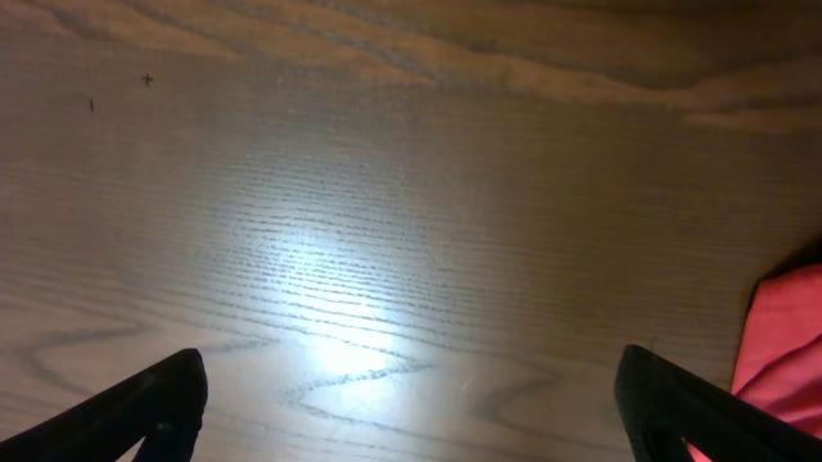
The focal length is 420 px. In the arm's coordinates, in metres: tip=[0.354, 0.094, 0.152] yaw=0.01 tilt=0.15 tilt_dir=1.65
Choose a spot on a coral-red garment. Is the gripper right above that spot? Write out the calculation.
Coral-red garment: pixel (777, 374)
Going straight down, the gripper lands at: (411, 212)
Error right in the picture ≈ 0.242 m
Error up in the picture ≈ -0.104 m
Picture right, in the arm's axes = (cos(yaw), sin(yaw)) = (cos(0.01), sin(0.01)) = (1.000, 0.010)
Picture up, in the arm's axes = (-sin(yaw), cos(yaw)) = (-0.010, 1.000)
Move = error right × picture right + error up × picture up = 0.242 × (1.000, 0.010) + (-0.104) × (-0.010, 1.000) = (0.243, -0.102) m
Target = tip + move = (0.354, 0.094) + (0.243, -0.102) = (0.597, -0.008) m
Length of the move = √(0.243² + (-0.102)²) = 0.264 m
Lined up (within 0.02 m)? 0.264 ≥ 0.02, so no
